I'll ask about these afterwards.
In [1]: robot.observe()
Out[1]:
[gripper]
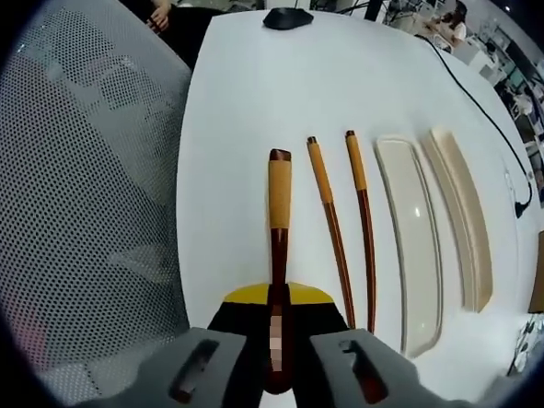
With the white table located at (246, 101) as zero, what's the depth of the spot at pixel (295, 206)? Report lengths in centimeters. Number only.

-2.9

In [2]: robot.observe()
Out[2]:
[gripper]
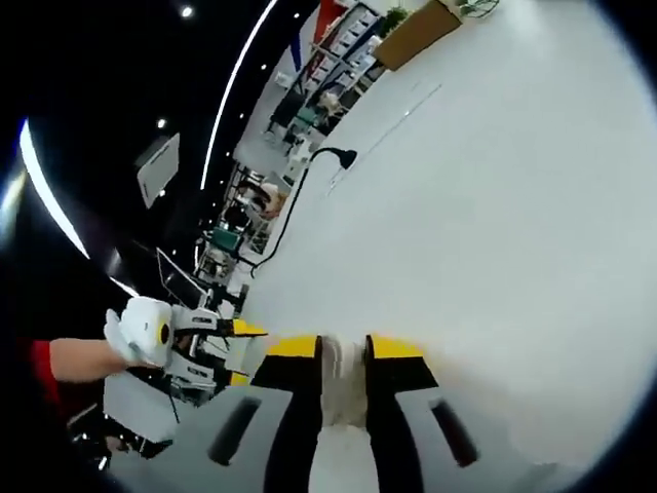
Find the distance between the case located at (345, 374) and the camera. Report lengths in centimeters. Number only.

11.4

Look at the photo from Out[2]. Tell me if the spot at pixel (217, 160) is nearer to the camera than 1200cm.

yes

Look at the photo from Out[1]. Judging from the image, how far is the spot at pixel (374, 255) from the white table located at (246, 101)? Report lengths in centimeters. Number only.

19.2

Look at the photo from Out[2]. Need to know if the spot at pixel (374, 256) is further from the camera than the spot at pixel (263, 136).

no

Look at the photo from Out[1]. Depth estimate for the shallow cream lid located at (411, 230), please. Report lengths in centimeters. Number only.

14.7

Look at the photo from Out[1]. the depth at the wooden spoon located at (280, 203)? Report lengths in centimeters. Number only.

13.3

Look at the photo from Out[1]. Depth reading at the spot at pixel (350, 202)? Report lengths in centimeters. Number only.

15.5

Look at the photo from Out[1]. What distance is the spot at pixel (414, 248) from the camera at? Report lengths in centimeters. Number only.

14.3

